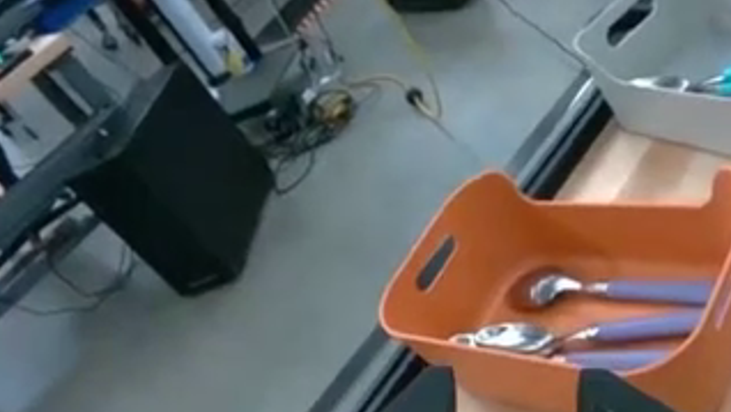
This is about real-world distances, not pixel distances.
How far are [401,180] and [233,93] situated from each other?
141.0 centimetres

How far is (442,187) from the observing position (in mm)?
2315

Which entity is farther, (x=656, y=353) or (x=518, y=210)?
(x=518, y=210)

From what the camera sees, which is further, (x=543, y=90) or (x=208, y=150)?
(x=208, y=150)

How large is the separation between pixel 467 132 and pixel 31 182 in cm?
141.3

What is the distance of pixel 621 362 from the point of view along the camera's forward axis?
16.11 inches

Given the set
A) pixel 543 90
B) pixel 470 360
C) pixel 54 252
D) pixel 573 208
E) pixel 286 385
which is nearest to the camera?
pixel 470 360

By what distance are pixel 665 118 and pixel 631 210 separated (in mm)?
119

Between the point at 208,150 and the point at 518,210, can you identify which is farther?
the point at 208,150

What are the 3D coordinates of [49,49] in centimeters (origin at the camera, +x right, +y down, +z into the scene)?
(-100.1, -49.4, 255.9)

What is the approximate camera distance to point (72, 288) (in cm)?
314.0

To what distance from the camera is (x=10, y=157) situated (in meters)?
3.35

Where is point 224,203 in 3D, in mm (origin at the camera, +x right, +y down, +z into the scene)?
(-471, -3, 2617)

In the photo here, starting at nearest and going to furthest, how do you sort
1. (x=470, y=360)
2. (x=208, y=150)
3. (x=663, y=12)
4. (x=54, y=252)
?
(x=470, y=360) < (x=663, y=12) < (x=208, y=150) < (x=54, y=252)

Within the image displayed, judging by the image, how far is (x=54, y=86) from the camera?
2965 millimetres

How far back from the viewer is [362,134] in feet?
9.43

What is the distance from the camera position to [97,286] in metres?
3.04

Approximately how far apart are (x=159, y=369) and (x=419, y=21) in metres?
1.90

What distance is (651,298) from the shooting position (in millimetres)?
434

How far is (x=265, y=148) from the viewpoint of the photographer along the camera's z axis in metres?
3.18

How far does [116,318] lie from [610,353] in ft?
8.62

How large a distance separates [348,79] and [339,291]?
4.577 feet

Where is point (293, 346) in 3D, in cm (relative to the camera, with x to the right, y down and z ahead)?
(-19.9, 39.8, 211.6)
